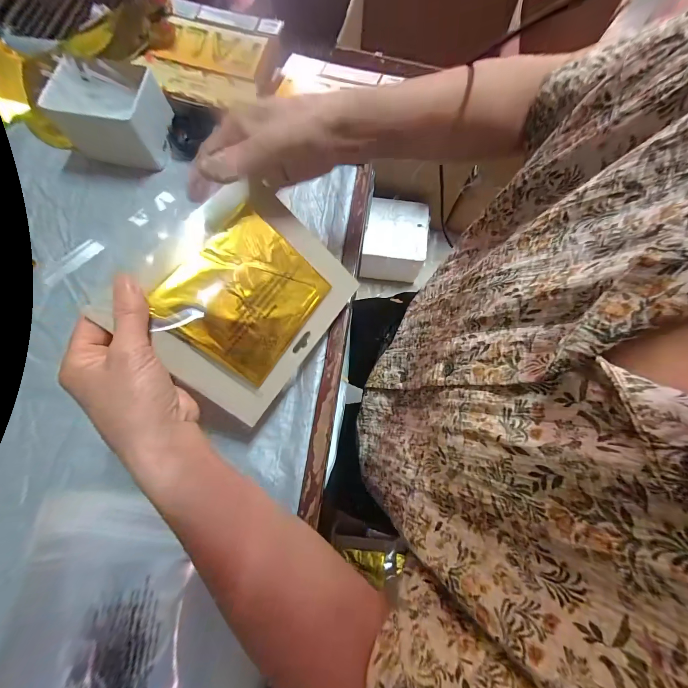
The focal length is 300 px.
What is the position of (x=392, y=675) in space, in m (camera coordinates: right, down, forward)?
(0.029, 0.198, 0.182)

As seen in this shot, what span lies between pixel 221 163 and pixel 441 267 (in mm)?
276

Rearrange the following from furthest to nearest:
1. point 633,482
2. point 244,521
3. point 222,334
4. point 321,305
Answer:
point 321,305 → point 222,334 → point 244,521 → point 633,482

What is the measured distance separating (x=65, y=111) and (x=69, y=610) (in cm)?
55.7

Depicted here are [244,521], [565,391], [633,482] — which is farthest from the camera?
[244,521]

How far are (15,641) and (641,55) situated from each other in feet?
2.366

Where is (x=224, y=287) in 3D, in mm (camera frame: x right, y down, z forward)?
(-109, -51, 277)

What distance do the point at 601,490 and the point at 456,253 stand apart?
298 mm

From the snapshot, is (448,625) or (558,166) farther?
(558,166)

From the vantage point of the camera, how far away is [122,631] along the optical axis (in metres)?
0.291

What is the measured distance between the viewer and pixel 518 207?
0.298 metres

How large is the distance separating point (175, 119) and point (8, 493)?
0.526m

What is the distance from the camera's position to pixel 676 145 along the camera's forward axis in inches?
6.78

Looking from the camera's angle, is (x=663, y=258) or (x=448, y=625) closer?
(x=663, y=258)

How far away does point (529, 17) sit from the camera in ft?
2.910

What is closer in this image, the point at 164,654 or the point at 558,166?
the point at 558,166

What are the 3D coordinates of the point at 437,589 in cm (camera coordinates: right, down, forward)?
(6.7, 17.7, 21.9)

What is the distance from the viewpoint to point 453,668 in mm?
165

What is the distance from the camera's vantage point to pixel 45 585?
0.981 ft

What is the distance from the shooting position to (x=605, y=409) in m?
0.154

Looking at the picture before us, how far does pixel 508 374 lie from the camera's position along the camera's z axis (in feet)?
0.682

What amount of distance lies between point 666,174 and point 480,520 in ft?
0.779

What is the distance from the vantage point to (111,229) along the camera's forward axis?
0.429m
